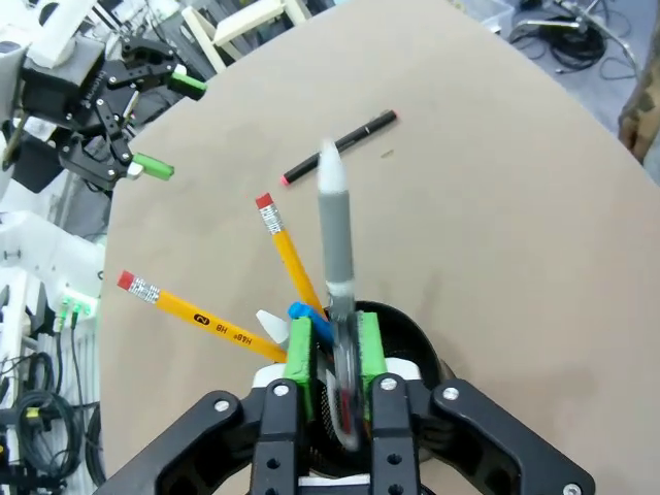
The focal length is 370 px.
measured distance the surface at (29, 186) to the surface at (185, 283) - 1971 millimeters
distance camera to the surface at (40, 305) - 681 millimeters
depth at the surface at (482, 216) - 268 millimeters
